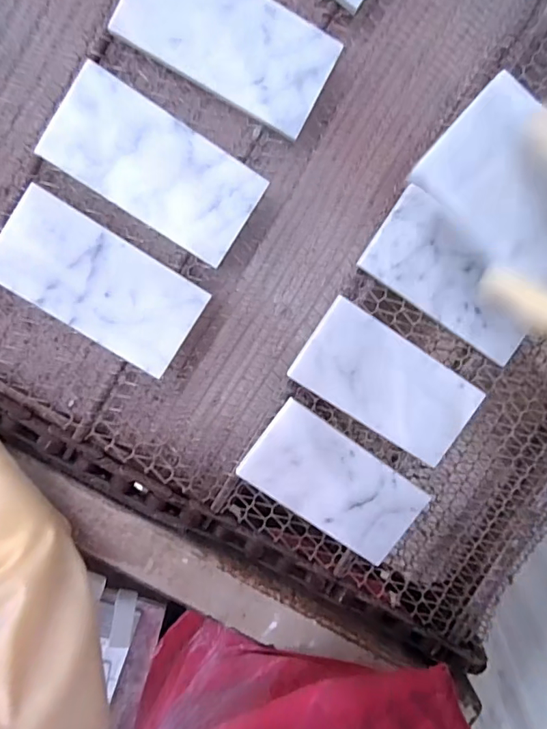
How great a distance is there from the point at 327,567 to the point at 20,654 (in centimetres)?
24.1

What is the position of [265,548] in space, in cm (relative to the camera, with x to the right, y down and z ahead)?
(-0.6, 16.1, 41.9)

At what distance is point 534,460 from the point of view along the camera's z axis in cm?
43.1

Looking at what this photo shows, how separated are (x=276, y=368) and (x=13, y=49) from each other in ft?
1.040

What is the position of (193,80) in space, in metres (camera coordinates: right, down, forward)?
(-0.060, -0.214, 0.334)

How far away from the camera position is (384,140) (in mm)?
373

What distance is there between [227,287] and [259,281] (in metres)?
0.027

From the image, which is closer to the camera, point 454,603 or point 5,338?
point 5,338

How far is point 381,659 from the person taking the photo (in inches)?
17.05

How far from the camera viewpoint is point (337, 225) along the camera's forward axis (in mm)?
383

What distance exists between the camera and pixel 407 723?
0.244 m

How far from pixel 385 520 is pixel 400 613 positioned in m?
0.097

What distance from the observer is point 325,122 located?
364mm

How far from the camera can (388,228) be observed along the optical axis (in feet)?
1.190

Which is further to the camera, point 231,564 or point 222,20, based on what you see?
point 231,564

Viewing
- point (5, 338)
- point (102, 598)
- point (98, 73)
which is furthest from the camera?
point (102, 598)

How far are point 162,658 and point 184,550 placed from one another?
0.406 m

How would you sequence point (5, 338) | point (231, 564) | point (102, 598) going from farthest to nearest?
point (102, 598) > point (231, 564) > point (5, 338)

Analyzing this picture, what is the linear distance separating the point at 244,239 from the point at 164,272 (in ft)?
0.228

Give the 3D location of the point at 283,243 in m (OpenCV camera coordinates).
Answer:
(0.008, -0.102, 0.380)

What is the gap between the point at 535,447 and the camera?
0.427 m

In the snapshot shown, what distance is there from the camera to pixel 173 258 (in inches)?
14.49

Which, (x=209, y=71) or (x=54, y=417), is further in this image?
(x=54, y=417)
